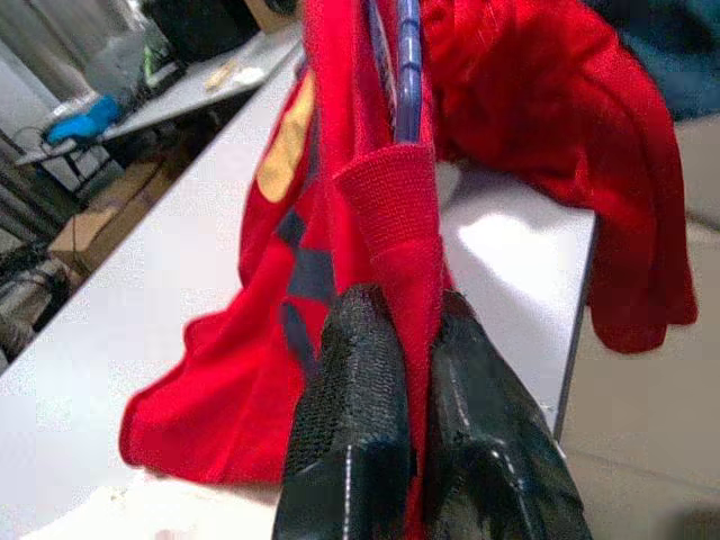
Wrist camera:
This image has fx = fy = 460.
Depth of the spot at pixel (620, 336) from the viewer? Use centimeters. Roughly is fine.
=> approx. 46 cm
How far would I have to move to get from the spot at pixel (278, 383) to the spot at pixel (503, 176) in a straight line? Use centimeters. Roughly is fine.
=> approx. 28 cm
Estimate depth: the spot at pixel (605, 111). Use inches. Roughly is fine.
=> approx. 15 in
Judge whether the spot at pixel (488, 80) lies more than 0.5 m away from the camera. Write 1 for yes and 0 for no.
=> 0
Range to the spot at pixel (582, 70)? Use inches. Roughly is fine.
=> approx. 15 in
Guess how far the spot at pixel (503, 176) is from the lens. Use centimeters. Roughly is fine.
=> approx. 42 cm
